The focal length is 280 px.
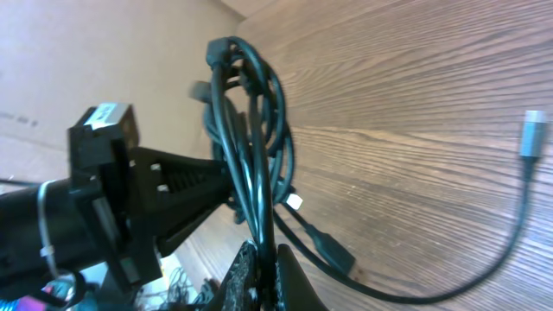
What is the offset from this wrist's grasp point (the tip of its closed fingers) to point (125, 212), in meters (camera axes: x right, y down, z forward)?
(-0.082, -0.002, 0.060)

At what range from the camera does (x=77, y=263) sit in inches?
5.95

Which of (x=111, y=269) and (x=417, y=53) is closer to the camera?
(x=111, y=269)

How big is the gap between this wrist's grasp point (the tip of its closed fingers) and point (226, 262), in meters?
0.547

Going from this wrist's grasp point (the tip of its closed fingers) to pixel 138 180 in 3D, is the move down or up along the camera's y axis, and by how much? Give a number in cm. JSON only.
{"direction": "up", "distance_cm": 1.9}

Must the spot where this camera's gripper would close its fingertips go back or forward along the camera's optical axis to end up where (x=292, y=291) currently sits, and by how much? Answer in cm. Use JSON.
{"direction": "back", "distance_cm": 3.2}

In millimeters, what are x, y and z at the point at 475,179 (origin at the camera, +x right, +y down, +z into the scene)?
(201, 25, 278)

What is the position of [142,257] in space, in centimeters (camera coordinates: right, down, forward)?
(-7.9, 6.3, 16.8)

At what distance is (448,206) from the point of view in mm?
290

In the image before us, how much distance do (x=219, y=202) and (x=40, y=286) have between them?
0.105m

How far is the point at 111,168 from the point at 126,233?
0.130ft

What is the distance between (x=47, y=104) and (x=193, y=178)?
0.784m

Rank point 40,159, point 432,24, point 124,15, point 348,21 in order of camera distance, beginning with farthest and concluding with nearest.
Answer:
point 124,15, point 40,159, point 348,21, point 432,24

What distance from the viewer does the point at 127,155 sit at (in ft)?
0.580

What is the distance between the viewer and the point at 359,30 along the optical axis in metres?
0.481

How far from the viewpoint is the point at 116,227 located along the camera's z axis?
5.93 inches

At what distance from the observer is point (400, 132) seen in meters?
0.360

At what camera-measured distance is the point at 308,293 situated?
0.204 feet

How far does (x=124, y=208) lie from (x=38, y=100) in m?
0.806

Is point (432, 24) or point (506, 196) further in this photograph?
point (432, 24)

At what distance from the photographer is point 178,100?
0.927 meters

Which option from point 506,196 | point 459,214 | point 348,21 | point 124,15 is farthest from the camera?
point 124,15

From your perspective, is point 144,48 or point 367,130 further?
point 144,48

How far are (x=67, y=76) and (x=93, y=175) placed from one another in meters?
0.817

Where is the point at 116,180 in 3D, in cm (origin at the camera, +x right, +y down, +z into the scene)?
(-8.6, 1.4, 15.2)

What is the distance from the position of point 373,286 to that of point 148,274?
0.852 feet

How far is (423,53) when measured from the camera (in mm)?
367
